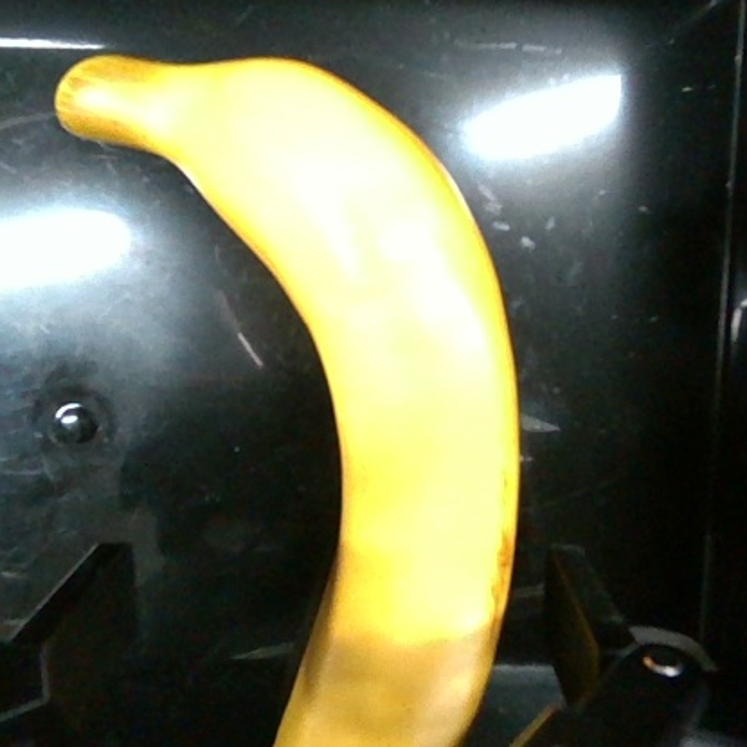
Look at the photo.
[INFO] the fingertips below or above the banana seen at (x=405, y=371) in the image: below
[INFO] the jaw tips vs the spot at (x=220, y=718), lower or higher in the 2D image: higher
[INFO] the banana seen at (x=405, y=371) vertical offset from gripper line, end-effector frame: 5.8 cm up
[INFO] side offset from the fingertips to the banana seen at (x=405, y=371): 1.4 cm right
